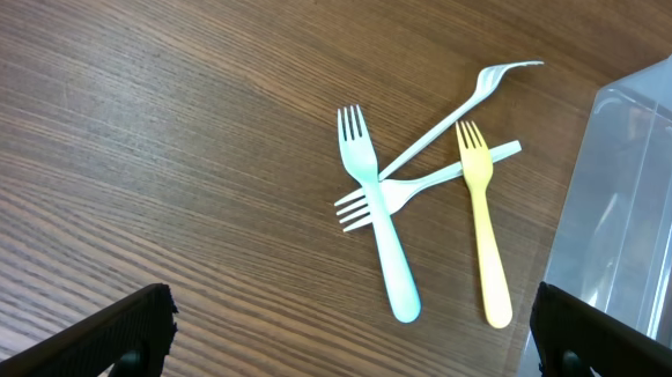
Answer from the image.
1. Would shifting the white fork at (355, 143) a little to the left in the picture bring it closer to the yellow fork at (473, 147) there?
no
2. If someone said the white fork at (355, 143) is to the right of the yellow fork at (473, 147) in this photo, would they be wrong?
yes
